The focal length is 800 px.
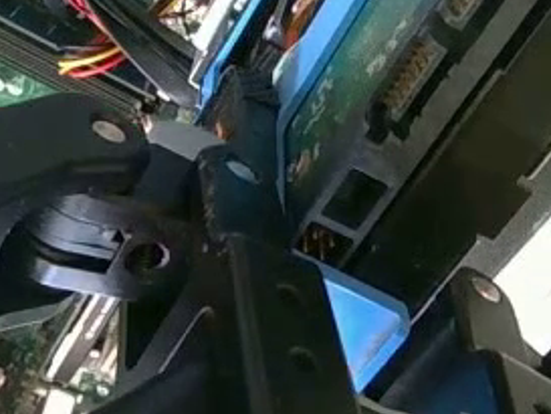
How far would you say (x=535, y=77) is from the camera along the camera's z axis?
111 mm

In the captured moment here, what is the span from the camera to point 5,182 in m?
0.090

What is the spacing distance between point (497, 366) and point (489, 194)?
0.030 metres

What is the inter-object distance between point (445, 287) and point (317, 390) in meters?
0.048

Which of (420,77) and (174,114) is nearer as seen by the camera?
(420,77)

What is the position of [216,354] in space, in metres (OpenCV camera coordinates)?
(-0.006, 0.016, 0.085)

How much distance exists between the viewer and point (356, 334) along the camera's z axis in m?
0.122

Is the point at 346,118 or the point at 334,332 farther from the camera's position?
the point at 346,118

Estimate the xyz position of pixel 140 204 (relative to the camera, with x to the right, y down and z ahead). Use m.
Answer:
(-0.019, 0.000, 0.110)

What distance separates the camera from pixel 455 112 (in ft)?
0.376

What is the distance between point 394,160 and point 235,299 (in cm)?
4.3

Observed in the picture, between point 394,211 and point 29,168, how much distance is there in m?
0.055

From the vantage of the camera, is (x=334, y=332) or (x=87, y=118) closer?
(x=334, y=332)

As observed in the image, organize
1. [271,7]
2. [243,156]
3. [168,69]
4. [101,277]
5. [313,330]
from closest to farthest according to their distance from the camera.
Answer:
[313,330], [101,277], [243,156], [271,7], [168,69]

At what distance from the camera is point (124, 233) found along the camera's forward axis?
4.19 inches

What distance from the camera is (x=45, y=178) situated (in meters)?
0.095

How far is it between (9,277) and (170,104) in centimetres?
26.0

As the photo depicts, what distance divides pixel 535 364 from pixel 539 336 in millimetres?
374

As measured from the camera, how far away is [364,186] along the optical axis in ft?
0.399

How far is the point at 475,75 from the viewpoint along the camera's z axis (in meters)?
0.112

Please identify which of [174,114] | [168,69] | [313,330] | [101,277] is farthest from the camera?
[174,114]

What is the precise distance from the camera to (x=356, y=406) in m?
0.079

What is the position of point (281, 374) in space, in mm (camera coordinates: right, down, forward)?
(1, 16, 77)
